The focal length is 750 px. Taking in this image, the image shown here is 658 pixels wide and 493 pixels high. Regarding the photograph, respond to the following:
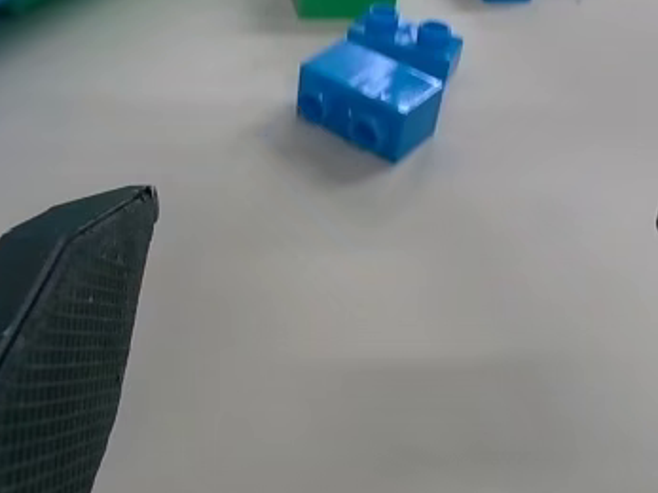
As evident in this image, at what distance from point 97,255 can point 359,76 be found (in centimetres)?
11.8

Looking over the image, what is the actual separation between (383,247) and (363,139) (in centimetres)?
3.5

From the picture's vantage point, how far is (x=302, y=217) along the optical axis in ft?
0.561

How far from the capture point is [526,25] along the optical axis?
0.837 feet

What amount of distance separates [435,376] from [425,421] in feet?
0.034

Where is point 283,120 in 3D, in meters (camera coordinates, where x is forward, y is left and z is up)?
(0.198, 0.012, 0.034)

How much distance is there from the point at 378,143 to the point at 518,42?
91 mm

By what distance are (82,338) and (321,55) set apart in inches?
5.17

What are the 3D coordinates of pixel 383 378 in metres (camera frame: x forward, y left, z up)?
(0.139, -0.010, -0.024)

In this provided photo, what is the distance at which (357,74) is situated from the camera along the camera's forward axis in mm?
187

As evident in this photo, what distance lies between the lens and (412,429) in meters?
0.131

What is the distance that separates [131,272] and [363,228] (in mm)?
83

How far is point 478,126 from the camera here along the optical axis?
0.204m

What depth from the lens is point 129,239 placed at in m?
0.093

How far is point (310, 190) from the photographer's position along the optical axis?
0.584 feet

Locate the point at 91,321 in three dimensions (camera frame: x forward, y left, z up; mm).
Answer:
(80, 25, -8)

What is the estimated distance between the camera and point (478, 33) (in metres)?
0.247

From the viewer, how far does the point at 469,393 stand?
0.138 metres
